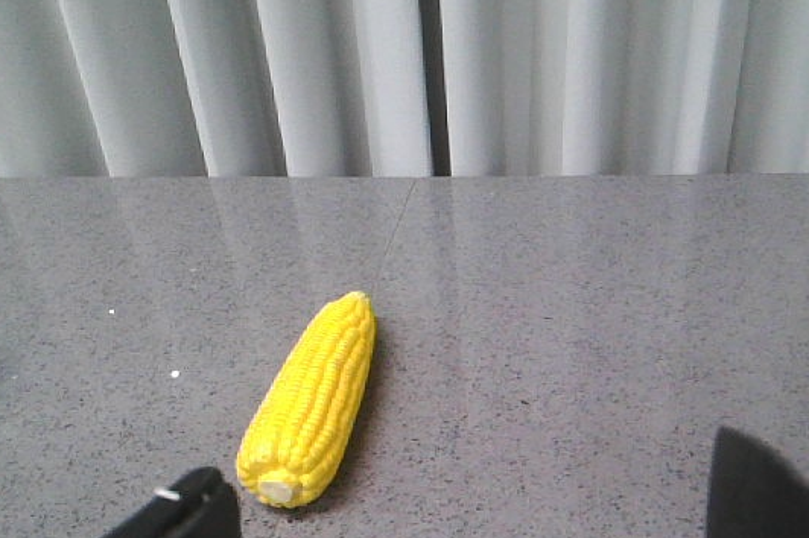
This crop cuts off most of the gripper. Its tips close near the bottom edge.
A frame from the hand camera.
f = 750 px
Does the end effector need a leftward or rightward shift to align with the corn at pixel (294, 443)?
Left.
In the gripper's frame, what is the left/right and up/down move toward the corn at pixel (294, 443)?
8.8 cm to the left / 12.0 cm down.
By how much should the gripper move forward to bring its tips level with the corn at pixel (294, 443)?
~22.5 cm.
